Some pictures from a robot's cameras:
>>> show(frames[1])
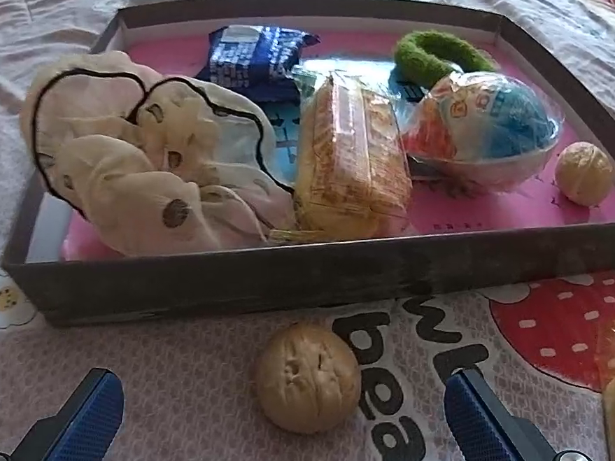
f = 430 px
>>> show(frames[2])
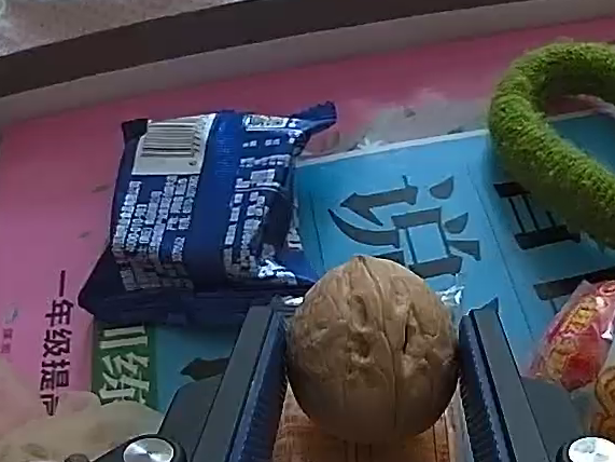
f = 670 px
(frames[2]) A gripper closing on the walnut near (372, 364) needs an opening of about 3.3 centimeters.
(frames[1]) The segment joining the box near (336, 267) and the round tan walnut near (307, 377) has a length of 3.8 centimeters.
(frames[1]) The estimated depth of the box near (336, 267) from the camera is 14.0 centimeters.
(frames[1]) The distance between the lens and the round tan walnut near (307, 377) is 12.0 centimeters.
